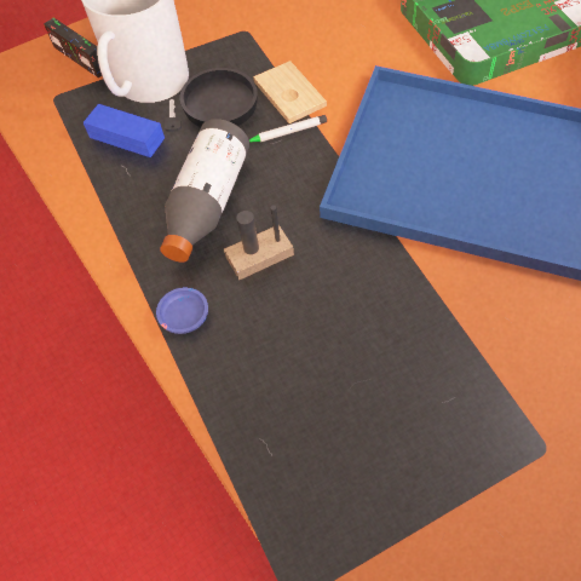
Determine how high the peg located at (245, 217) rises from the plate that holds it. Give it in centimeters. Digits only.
5.4
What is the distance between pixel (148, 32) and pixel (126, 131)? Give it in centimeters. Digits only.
11.4
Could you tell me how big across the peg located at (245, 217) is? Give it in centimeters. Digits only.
1.7
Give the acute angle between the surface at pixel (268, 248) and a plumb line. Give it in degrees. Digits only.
90
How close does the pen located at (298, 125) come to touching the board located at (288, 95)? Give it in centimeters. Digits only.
0.8
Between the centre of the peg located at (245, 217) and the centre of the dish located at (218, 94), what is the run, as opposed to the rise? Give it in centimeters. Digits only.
23.5
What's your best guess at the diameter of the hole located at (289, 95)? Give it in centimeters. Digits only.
2.2
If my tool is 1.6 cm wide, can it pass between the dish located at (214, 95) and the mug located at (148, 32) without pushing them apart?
No.
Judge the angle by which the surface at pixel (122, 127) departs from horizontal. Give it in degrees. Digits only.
1
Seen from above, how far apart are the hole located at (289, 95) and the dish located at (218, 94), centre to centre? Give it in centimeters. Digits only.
8.7
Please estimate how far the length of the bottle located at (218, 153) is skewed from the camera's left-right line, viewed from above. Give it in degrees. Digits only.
74
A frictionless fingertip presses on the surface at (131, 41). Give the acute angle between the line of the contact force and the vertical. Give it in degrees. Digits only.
89
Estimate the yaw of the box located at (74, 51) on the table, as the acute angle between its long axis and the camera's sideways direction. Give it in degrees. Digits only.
42
